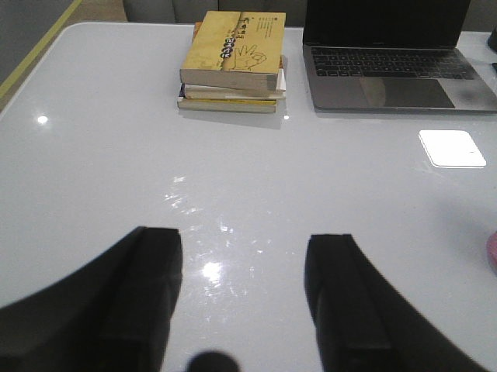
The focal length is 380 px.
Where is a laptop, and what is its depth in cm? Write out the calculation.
Location: (378, 54)
Opposite edges: (304, 56), (463, 56)
Size in pixels = 463 − 304 = 159 px
Real size ≈ 30.0 cm
Distance from the camera = focal length × real size ÷ size in pixels = 380 × 30.0 ÷ 159 = 71.7 cm
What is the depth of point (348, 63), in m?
0.691
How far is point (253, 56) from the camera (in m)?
0.581
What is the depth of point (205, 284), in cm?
38.5
